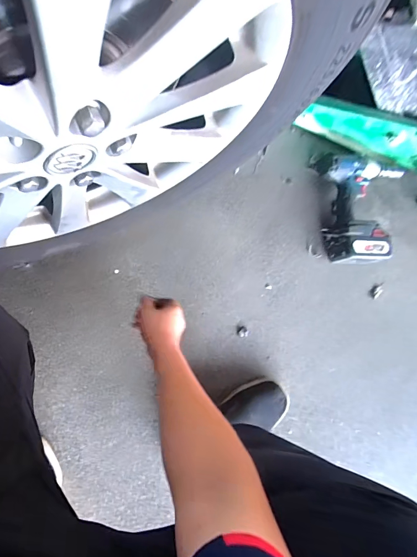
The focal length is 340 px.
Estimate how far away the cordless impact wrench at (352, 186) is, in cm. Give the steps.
Opposite edges: (352, 154), (352, 263)
True size across the line of sight ≈ 24.6 cm
Size in pixels = 263 - 154 = 109 px
Depth = focal length * true size / size in pixels = 340 * 24.6 / 109 = 76.7 cm
